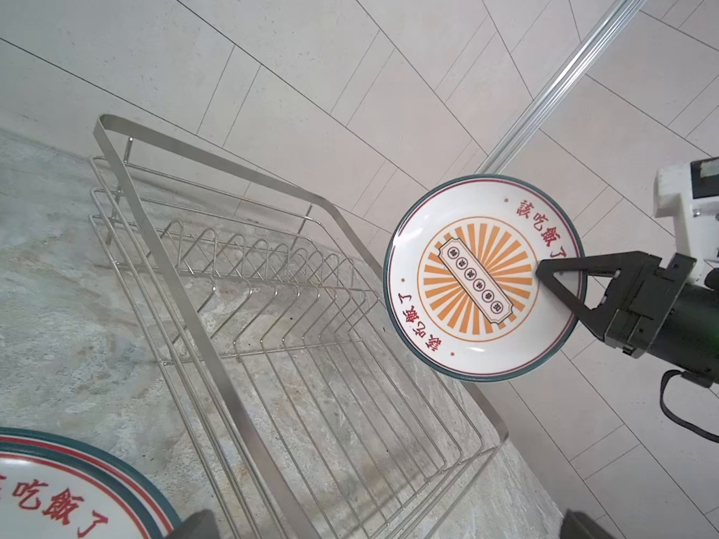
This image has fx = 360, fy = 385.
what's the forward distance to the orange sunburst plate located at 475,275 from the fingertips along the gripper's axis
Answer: 26.5 centimetres
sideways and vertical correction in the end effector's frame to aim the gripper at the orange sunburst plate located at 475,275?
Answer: 8.8 centimetres right and 2.8 centimetres down
